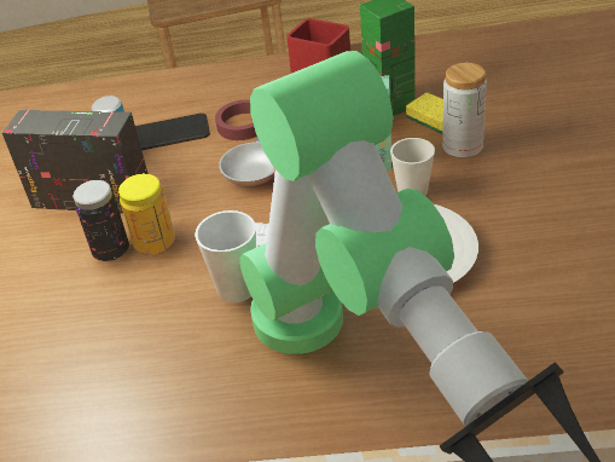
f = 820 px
Question: How far is the phone at (173, 131) from where the picture was taken (m)?
Answer: It's about 1.52 meters away.

Question: How far is the jar at (146, 214) from where the picture was taken (m)?
Answer: It's about 1.23 meters away.

Question: How far is point (401, 57) from where the picture was taken (m)?
Answer: It's about 1.44 meters away.

Question: How far is point (444, 208) from where the picture was taken (m)?
Answer: It's about 1.28 meters away.

Question: How far is the cup at (412, 171) from where the picture was taken (m)?
Answer: It's about 1.28 meters away.

Question: How far is point (245, 271) from where the picture was taken (m)?
Answer: It's about 1.09 meters away.

Question: Depth to point (464, 139), please. Report lengths in m.
Answer: Depth: 1.37 meters.

